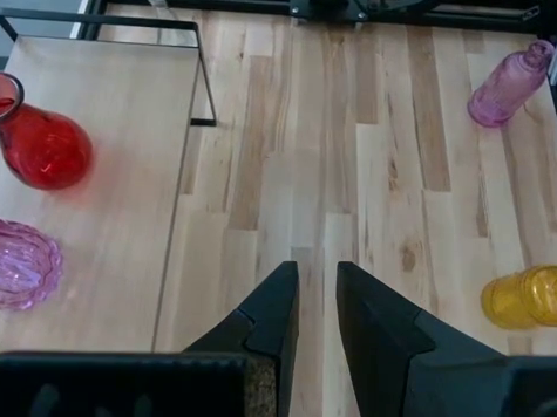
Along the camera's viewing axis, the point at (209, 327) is 454 millimetres out.
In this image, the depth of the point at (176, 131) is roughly 379 millimetres.
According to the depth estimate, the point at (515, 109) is 539 millimetres from the camera.
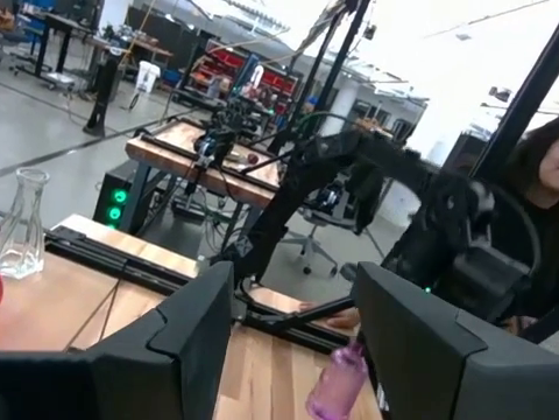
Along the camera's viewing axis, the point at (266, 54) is 4540 millimetres out.
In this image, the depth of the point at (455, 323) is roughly 70 millimetres.
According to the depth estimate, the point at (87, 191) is 2845 millimetres from the camera.
